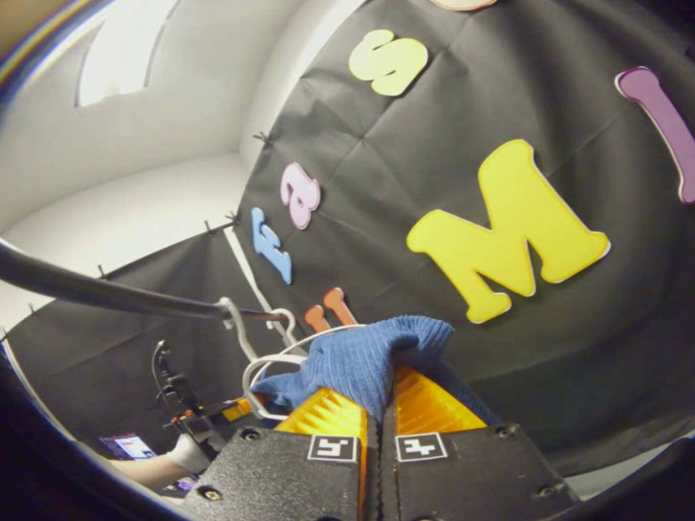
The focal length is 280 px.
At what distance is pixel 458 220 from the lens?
1.624ft

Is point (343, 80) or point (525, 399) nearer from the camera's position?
point (525, 399)

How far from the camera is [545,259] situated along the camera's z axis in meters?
0.381

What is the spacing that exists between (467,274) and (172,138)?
240.0 cm

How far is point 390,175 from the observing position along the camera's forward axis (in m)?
0.597

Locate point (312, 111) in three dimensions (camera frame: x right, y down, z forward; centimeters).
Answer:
(-12.5, -53.6, 73.8)

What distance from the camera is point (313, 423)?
3.09 inches

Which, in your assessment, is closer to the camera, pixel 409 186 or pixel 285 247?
pixel 409 186

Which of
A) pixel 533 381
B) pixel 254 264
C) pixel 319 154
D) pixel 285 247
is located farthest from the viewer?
pixel 254 264

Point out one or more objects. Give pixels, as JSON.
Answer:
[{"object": "rail", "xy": [88, 288]}, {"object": "clothes", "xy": [366, 360]}]

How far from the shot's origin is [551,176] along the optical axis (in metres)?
0.334

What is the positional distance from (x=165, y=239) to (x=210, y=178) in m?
0.749

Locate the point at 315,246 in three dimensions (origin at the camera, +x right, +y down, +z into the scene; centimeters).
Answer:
(-10.6, -5.3, 87.7)

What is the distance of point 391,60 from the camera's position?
1.584 ft

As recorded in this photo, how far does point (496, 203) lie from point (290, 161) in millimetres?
709

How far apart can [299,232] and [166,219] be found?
1.507 m

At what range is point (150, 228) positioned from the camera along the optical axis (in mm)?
1639

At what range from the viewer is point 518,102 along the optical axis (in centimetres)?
32.7
